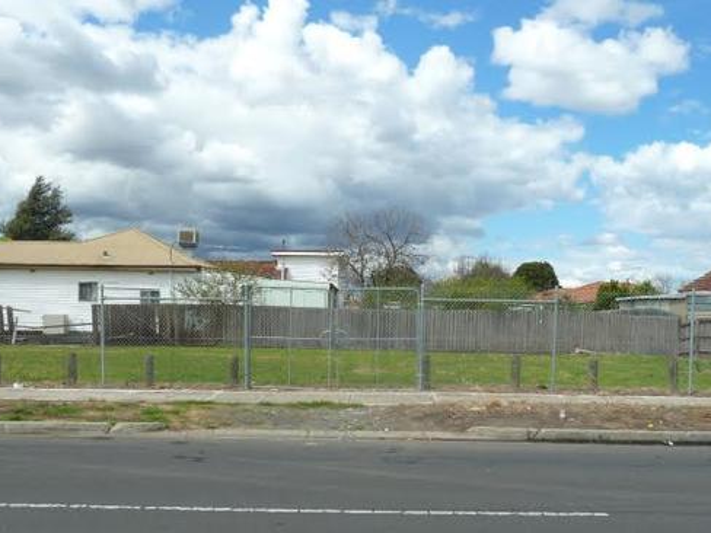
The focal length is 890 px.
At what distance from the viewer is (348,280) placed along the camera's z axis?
59.0 meters

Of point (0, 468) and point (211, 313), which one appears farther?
point (211, 313)

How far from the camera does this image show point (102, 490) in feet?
26.7

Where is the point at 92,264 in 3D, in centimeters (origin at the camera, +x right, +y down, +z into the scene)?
(-1227, -10, 4152)

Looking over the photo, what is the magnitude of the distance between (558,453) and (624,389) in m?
6.79

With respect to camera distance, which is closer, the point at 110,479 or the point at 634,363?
the point at 110,479

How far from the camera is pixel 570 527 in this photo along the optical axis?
272 inches

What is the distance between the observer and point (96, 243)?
146 feet

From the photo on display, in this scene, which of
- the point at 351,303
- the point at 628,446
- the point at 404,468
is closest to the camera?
the point at 404,468

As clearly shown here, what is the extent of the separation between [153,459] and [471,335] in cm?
2165

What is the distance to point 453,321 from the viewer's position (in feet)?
101

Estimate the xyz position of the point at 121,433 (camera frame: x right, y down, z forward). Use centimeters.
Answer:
(-320, 229, 1219)

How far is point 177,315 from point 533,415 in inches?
760

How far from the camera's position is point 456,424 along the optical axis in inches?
494

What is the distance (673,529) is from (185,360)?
1797 cm

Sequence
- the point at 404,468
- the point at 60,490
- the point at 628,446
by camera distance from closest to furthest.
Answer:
1. the point at 60,490
2. the point at 404,468
3. the point at 628,446

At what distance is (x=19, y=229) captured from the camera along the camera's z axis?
7830 centimetres

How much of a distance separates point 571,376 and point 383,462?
39.3 feet

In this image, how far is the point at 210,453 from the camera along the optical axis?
1055 centimetres

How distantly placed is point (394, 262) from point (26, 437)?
4542 centimetres

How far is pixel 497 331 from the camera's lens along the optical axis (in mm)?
30992

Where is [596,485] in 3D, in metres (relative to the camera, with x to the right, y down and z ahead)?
(2.37, 2.15, 8.72)
